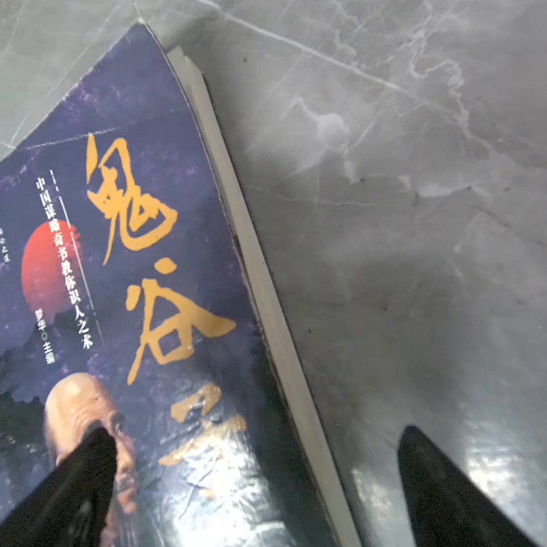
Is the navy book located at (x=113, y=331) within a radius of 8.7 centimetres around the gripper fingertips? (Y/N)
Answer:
Y
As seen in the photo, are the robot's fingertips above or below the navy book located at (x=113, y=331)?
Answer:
below
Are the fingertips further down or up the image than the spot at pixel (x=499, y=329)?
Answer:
down
